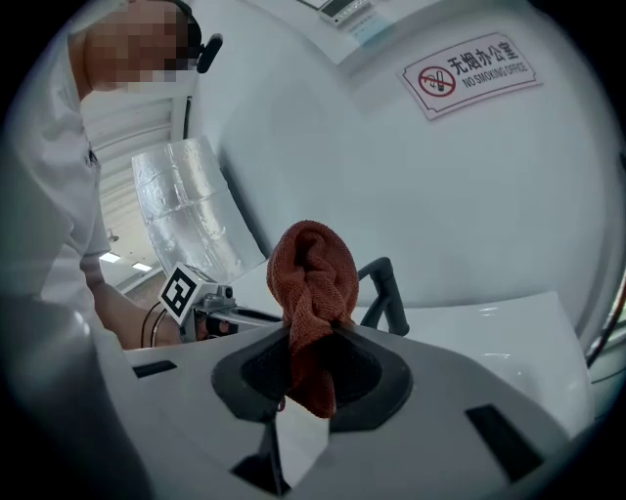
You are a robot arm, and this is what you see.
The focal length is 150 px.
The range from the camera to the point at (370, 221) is 12.9 inches.
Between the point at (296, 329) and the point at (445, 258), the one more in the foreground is the point at (296, 329).
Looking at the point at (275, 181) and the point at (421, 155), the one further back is the point at (275, 181).
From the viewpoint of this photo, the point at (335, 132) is 11.1 inches away.
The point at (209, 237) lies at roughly 18.7 inches from the camera.
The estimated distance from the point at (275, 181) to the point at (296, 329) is 18.9 inches.
